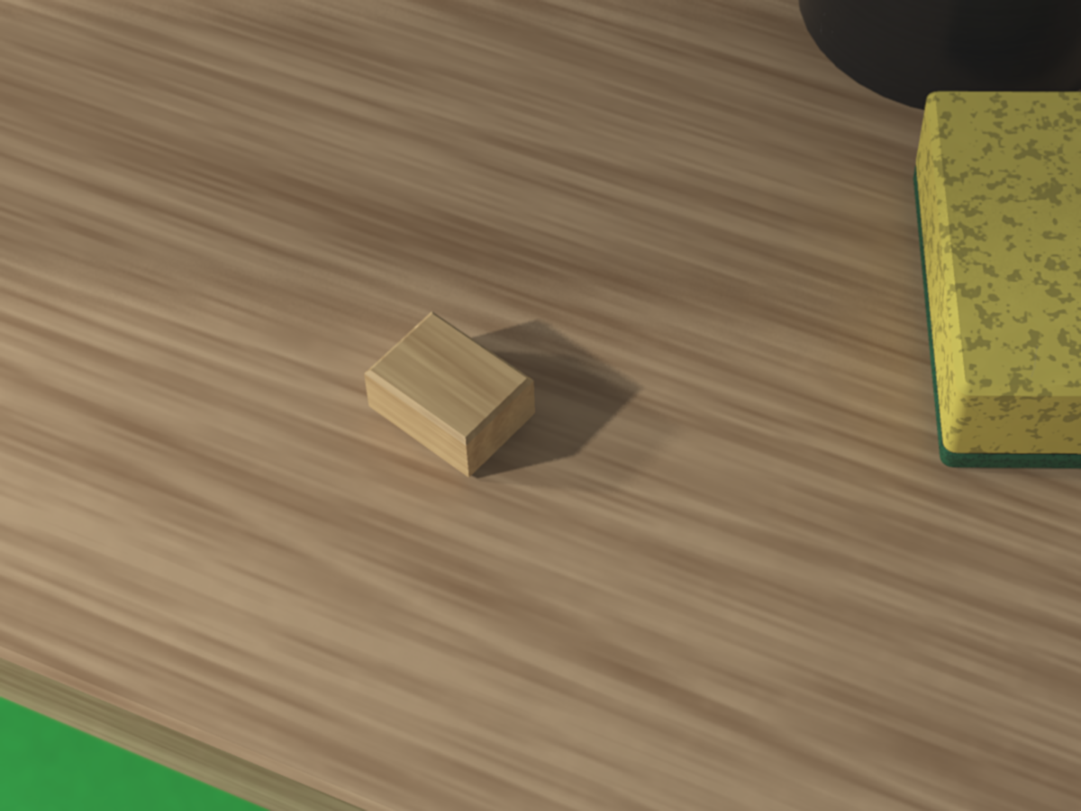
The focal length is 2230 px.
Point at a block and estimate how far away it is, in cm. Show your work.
Location: (450, 393)
Endpoints: (390, 349), (510, 435)
Apparent size = sqrt((510 - 390)^2 + (435 - 349)^2) = 148 px
Real size ≈ 3.9 cm
Depth = focal length * real size / apparent size = 2230 * 3.9 / 148 = 58.8 cm
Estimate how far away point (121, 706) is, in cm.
54.5
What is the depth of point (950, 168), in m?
0.590
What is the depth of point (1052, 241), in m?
0.575
